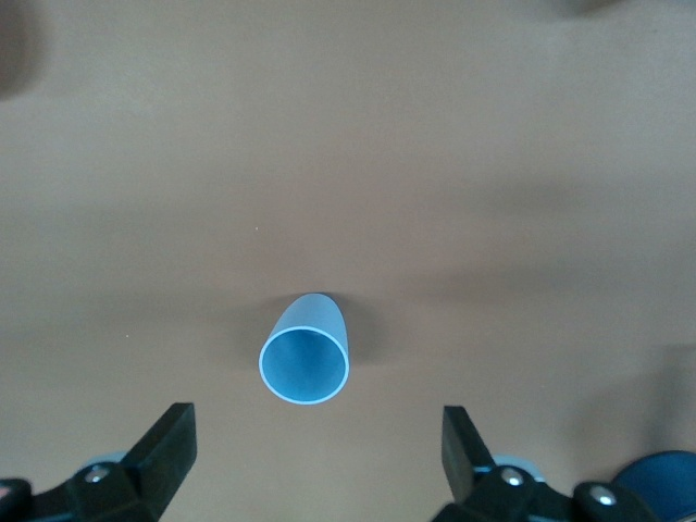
Work out how far the spot at pixel <294, 371> is from the camera's viewpoint. Answer in cm.
=> 41.2 centimeters
What's the depth to the spot at pixel <401, 277>? Answer in cm.
=> 45.1 centimeters
Judge whether the spot at pixel <477, 110> lies more than 50 centimeters away from the camera. Answer yes or no.
=> No
